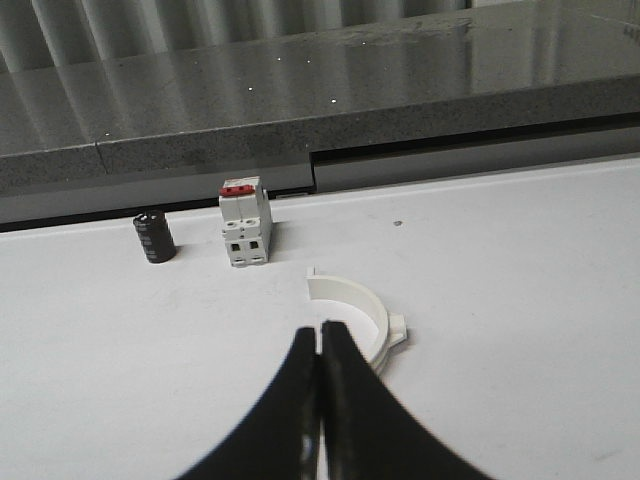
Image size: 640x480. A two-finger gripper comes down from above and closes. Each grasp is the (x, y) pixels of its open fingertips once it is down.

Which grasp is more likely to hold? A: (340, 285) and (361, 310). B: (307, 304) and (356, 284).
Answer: B

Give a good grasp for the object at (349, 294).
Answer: [[348, 314], [383, 298]]

